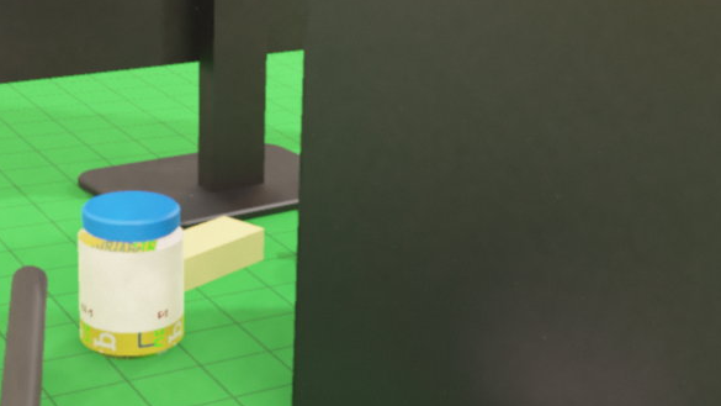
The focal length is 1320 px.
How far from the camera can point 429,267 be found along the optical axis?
712 mm

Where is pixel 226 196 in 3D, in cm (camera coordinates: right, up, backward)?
(-11.9, 0.6, -117.4)

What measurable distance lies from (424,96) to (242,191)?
0.523 meters

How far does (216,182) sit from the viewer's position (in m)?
1.181

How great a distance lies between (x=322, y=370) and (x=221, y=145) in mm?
436

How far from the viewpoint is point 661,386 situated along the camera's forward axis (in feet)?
2.116

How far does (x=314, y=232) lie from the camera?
0.754 meters

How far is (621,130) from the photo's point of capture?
624 millimetres

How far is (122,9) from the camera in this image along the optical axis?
1.105 metres

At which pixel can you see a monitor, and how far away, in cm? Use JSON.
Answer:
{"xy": [106, 0], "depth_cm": 109.4}

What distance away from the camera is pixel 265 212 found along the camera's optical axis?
1.156m

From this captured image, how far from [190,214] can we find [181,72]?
0.552m

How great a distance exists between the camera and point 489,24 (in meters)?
0.653

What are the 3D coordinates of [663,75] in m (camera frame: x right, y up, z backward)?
(0.141, 0.059, -0.604)

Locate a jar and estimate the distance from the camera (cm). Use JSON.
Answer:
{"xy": [131, 275], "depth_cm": 85.7}
